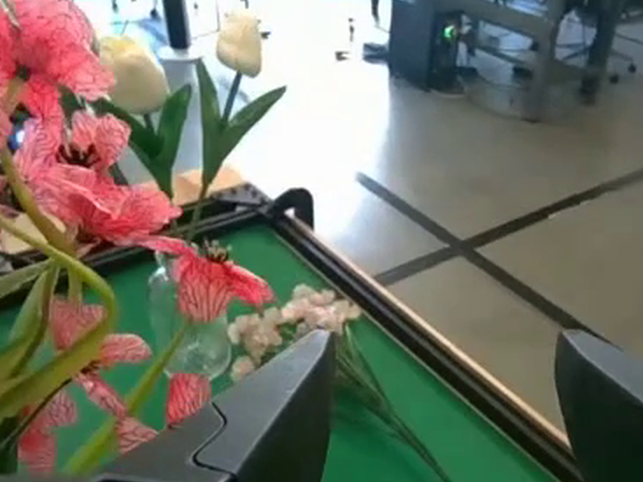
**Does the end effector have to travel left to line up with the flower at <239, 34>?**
Yep

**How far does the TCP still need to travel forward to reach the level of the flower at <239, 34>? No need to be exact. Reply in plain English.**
The flower at <239, 34> lies ahead of the gripper tips, along the gripper axis, by 299 millimeters.

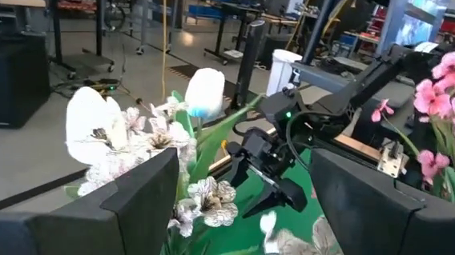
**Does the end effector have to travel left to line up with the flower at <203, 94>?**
Yep

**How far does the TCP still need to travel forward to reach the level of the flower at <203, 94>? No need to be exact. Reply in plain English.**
The flower at <203, 94> lies ahead of the gripper tips, along the gripper axis, by 112 millimeters.

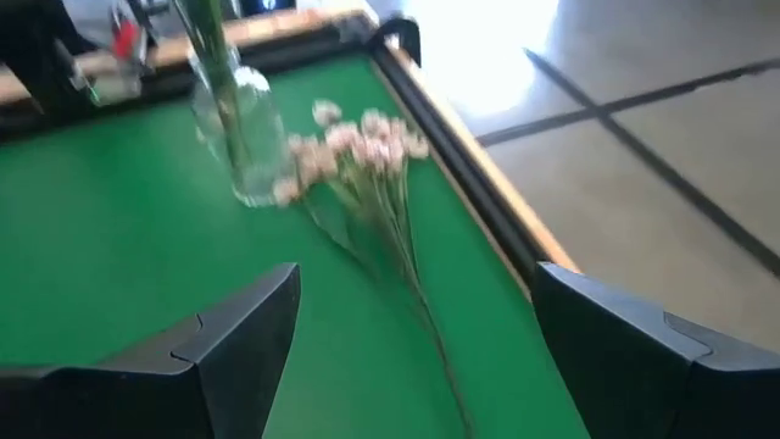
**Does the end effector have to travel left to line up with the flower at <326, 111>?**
Yep

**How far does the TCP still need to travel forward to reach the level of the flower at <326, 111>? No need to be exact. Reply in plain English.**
The flower at <326, 111> lies ahead of the gripper tips, along the gripper axis, by 323 millimeters.

